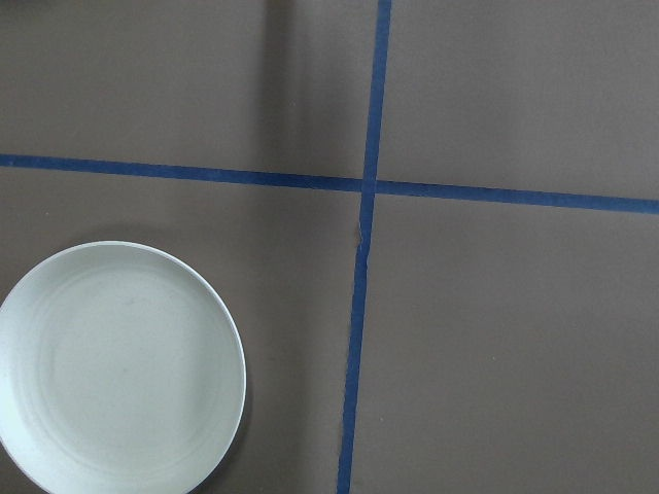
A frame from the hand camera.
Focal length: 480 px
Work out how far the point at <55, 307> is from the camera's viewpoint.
0.374 m

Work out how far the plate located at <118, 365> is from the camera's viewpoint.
0.378 m

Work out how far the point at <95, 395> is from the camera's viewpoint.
0.380 m

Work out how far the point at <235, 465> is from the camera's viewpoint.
0.376 m

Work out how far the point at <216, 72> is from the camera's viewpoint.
0.372 m

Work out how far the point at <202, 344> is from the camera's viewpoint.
0.370 m

